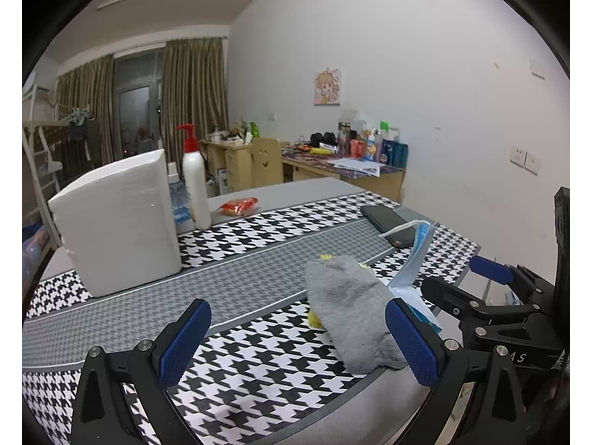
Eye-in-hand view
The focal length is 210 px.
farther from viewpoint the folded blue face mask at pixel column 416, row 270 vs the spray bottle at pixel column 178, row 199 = spray bottle
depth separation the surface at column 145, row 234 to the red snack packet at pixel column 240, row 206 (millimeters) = 207
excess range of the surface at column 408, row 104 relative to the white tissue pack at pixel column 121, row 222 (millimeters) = 720
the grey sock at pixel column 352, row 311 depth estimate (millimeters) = 178
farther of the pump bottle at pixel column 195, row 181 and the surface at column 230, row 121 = surface at column 230, row 121
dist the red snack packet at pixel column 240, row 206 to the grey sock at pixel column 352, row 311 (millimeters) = 323
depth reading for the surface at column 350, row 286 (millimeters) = 185
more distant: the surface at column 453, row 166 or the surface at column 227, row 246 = surface at column 453, row 166
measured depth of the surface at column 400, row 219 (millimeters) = 409
